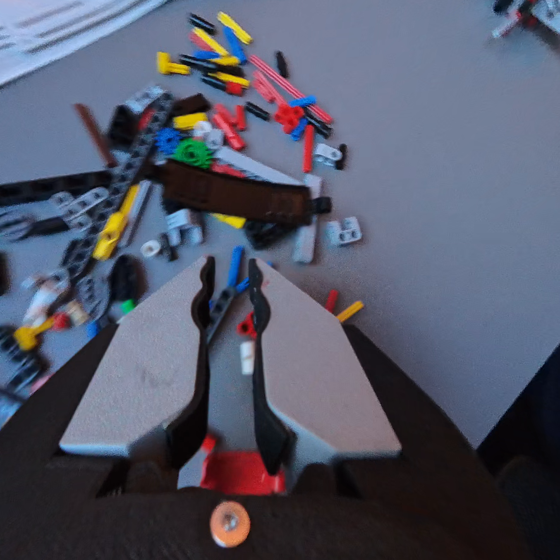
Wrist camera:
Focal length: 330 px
- What depth would a depth sensor at the camera report for the grey table at pixel (459, 173)?
(a) 25.4cm (b) 11.9cm
- (a)
- The black curved panel at pixel (235, 191) or pixel (404, 453), which one's closer?
(a) pixel (404, 453) (b) the black curved panel at pixel (235, 191)
- (a)
- Looking at this photo, what's the depth of pixel (540, 12)?
(a) 28.4cm (b) 15.4cm (c) 8.3cm
- (a)
- how far is the short dark grey beam at pixel (223, 302) from pixel (458, 509) in real life
(a) 8.0cm (b) 4.8cm (c) 13.3cm (d) 22.4cm
- (c)
- I want the one farther from the camera, pixel (278, 351) or the short dark grey beam at pixel (223, 302).
(a) the short dark grey beam at pixel (223, 302) (b) pixel (278, 351)
- (a)
- Find the depth of pixel (220, 26).
(a) 41.2cm (b) 21.3cm
- (b)
- Find the depth of pixel (458, 509).
(a) 5.9cm (b) 3.5cm
- (a)
